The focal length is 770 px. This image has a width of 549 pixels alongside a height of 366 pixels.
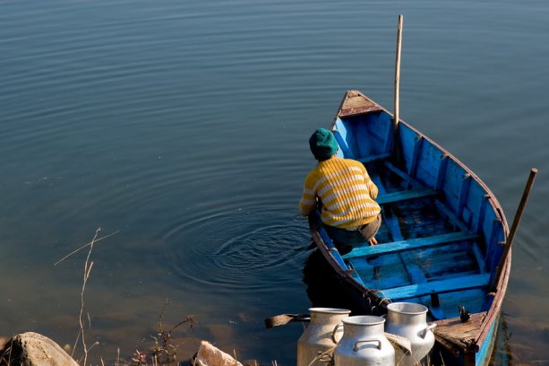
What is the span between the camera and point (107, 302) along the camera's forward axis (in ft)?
29.5

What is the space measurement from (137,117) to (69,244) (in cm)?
463

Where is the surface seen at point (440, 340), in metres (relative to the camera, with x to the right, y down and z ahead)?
(1.32, 1.25, 6.18)

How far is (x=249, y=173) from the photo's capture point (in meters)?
12.2

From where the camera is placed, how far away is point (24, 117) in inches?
580

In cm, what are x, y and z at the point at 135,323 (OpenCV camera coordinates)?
(-154, 156, 855)

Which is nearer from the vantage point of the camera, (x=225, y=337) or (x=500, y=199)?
(x=225, y=337)

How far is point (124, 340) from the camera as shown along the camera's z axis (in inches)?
324

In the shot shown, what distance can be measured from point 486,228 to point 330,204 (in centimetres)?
177

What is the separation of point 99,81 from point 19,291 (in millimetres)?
7652

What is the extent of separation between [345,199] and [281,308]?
147 cm

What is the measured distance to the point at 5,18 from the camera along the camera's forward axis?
20604 mm

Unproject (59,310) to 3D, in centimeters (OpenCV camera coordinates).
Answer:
(-251, 149, 895)

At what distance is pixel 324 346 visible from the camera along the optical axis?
5.90m

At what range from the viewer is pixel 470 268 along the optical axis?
27.3 ft

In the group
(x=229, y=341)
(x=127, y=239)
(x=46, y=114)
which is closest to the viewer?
(x=229, y=341)

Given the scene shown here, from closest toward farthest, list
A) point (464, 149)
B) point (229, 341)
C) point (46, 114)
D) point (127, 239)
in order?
point (229, 341) → point (127, 239) → point (464, 149) → point (46, 114)

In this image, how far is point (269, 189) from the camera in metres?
11.5

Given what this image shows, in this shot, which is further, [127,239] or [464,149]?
[464,149]

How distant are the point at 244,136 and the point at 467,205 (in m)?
5.25

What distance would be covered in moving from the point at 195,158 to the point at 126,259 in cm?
327

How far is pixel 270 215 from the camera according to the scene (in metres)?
10.8
